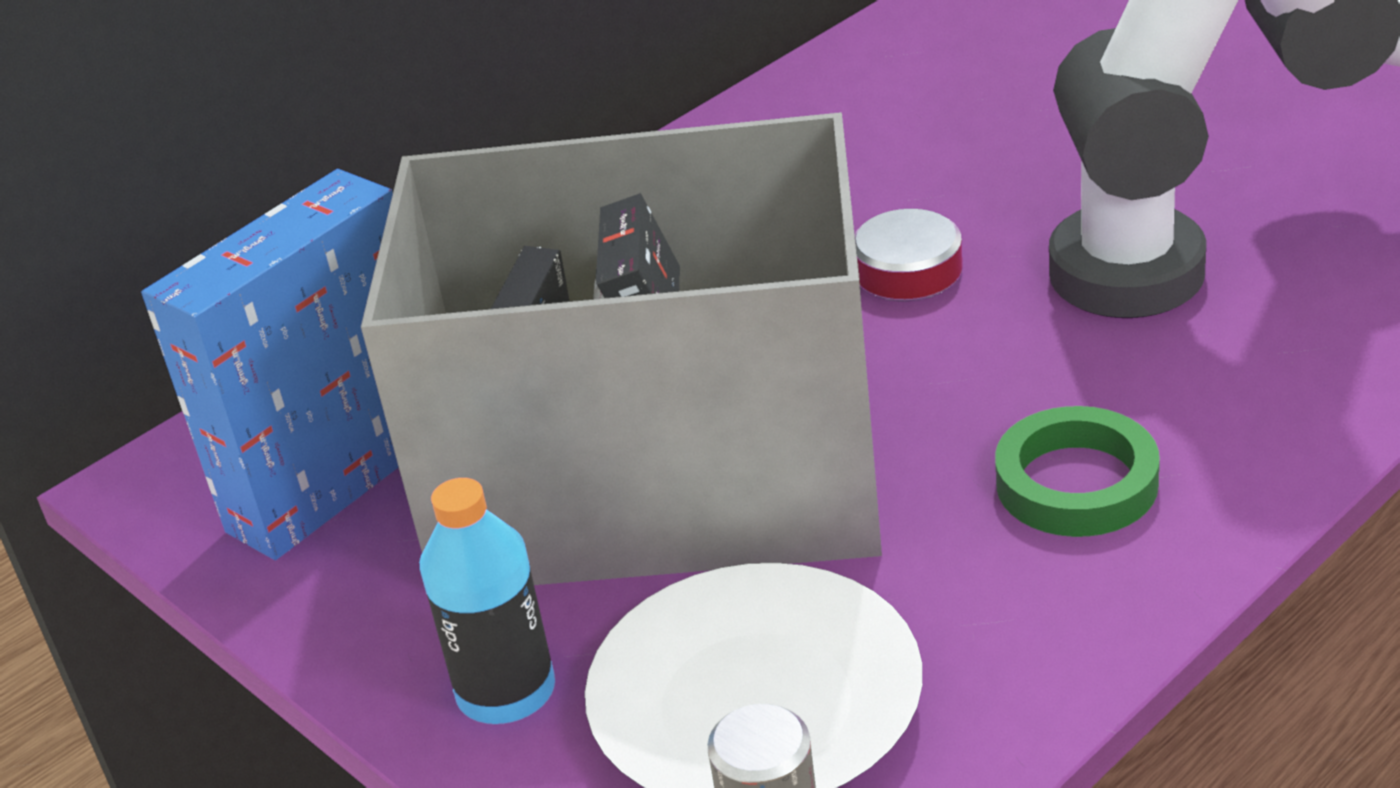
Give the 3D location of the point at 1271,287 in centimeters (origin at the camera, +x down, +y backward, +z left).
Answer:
(-8.0, -149.7, -42.8)

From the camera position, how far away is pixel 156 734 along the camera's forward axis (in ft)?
5.729

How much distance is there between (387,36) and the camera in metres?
1.640

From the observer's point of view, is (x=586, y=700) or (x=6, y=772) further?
(x=6, y=772)

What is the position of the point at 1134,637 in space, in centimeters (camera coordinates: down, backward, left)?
(15.0, -122.8, -26.7)

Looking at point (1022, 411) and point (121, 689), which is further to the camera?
point (121, 689)

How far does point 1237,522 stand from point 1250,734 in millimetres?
735

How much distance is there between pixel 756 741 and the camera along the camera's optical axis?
3.334 feet

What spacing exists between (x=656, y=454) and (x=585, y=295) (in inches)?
7.96

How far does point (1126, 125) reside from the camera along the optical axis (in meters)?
1.393

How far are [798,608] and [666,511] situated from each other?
0.106 meters

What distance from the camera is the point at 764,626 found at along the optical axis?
126.5 cm

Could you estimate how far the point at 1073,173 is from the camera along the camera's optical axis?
1655mm

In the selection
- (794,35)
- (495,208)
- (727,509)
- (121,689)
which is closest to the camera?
(727,509)

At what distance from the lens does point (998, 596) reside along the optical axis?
127.0 cm

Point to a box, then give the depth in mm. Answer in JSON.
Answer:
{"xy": [633, 252], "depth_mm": 1240}

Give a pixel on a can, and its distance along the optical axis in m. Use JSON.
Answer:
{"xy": [908, 255], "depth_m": 1.525}

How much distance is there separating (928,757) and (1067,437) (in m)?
0.297

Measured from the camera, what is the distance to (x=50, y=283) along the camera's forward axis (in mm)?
1504
